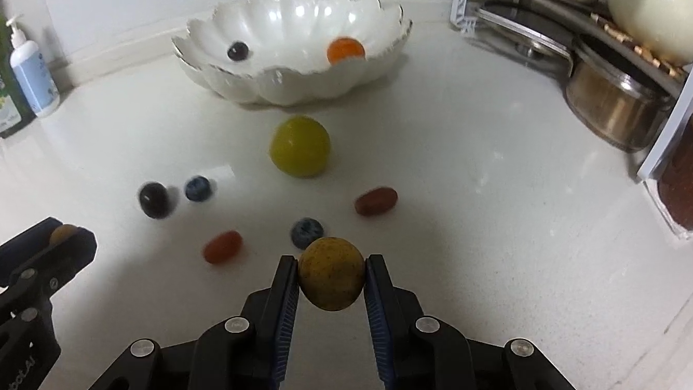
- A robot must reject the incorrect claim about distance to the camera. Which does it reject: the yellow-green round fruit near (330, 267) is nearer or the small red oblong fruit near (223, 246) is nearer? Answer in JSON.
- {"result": "the small red oblong fruit is nearer"}
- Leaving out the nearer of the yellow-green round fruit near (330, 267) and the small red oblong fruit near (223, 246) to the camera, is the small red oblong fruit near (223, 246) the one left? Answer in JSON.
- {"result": "yes"}
